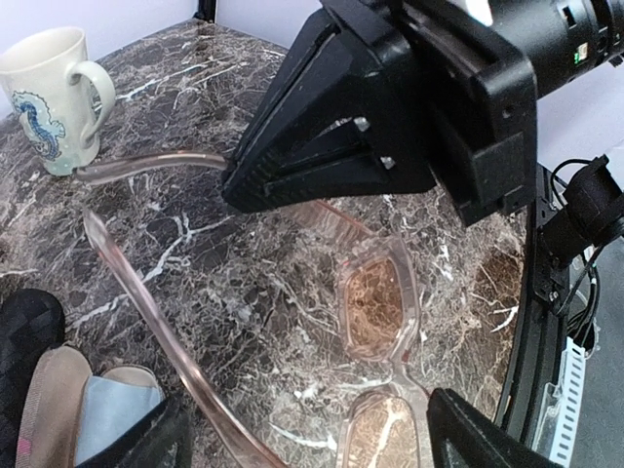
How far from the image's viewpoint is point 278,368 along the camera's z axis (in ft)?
0.792

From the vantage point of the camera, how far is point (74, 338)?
21.6 cm

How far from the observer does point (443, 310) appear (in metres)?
0.296

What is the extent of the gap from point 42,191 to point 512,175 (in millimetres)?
395

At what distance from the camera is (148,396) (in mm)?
192

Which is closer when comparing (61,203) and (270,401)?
(270,401)

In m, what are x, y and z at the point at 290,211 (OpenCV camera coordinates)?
(-0.013, -0.024, 0.328)

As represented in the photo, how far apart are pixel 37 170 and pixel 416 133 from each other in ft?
1.299

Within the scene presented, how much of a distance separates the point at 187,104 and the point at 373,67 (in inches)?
15.06

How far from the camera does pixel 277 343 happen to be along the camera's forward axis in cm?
25.3

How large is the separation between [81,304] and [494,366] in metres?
0.379

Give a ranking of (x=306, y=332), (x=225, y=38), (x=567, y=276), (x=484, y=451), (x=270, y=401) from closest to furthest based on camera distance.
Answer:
(x=484, y=451), (x=270, y=401), (x=306, y=332), (x=567, y=276), (x=225, y=38)

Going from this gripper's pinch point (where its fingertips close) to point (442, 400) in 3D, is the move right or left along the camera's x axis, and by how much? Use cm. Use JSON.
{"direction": "right", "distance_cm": 4.0}

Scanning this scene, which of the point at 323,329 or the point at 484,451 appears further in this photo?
the point at 323,329

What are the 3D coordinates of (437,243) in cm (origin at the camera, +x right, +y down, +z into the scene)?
(14.4, 0.9, 34.3)

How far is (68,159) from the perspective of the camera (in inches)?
11.15

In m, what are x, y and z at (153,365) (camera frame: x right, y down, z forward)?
(-0.113, 0.098, 0.222)

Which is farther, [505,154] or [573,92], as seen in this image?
[573,92]

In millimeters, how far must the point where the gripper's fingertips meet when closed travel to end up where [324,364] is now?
165

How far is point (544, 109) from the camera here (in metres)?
0.444

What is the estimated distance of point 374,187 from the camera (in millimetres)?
124

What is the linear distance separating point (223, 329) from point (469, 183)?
0.214 metres

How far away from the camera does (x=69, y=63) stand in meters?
0.213

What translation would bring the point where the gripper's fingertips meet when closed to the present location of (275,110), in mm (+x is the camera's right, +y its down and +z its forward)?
(-12, -95, 12)

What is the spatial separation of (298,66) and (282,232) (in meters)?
0.219

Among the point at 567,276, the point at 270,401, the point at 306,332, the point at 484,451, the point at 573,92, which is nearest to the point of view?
the point at 484,451

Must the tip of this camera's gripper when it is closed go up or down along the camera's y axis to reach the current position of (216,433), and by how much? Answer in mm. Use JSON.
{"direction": "down", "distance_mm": 87}
